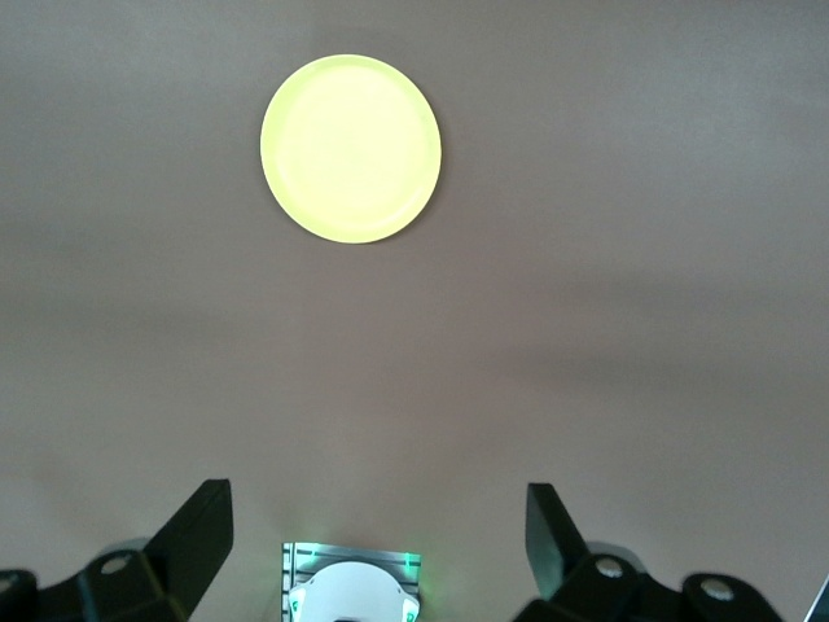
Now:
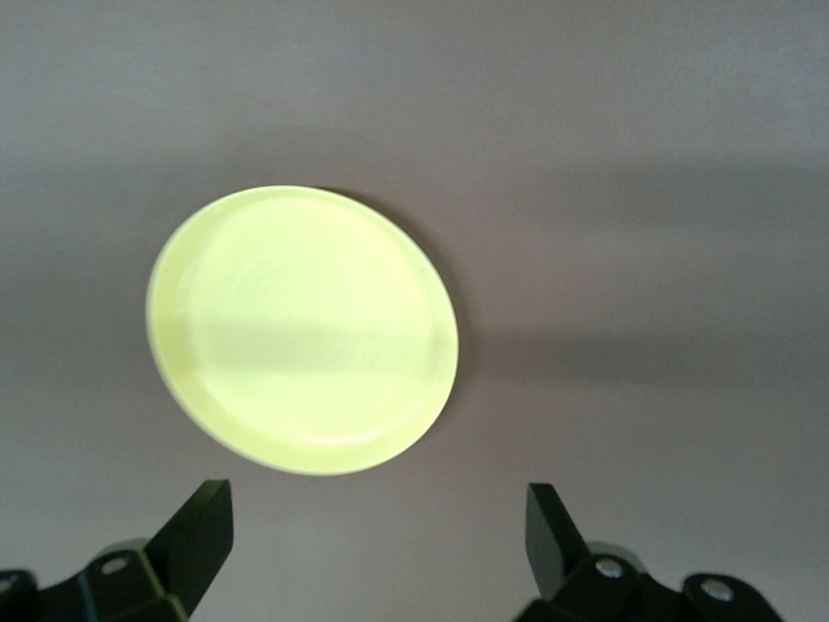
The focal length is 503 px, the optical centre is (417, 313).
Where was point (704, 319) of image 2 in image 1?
[570, 158]
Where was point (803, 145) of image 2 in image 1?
[616, 65]
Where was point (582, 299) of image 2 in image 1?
[507, 142]
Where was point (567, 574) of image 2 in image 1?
on the gripper
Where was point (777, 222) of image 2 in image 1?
[605, 105]
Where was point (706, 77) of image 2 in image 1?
[571, 24]
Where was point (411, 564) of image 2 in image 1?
[396, 322]
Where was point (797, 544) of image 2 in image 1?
[620, 306]
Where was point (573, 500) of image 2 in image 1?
[497, 274]
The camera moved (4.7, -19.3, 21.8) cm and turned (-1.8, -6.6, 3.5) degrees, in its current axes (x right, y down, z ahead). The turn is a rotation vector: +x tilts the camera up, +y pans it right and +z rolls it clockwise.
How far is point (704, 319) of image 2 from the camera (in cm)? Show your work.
Same point in image 1: (570, 158)
Lens distortion: small
Corrected for the turn = (570, 158) rotated by (1.8, 6.6, -3.5) degrees = (627, 122)
Shift in y = 122 - 319 = -197 px
Pixels from centre = 122 - 313 = -191 px
Depth = (focal length * move down - pixels from centre * move ahead) / shift = (503 * (-19.3) - (-191) * 21.8) / (-197) = (-9707.9 - (-4163.8)) / (-197) = -5544.1 / (-197) = 28.1 cm
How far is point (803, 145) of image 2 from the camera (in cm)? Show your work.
Same point in image 1: (616, 65)
Lens distortion: small
Corrected for the turn = (616, 65) rotated by (1.8, 6.6, -3.5) degrees = (673, 17)
Shift in x = 673 - 803 = -130 px
Pixels from centre = 673 - 417 = 256 px
Depth = (focal length * move right - pixels from centre * move ahead) / shift = (503 * 4.7 - 256 * 21.8) / (-130) = (2364.1 - 5580.8) / (-130) = -3216.7 / (-130) = 24.7 cm
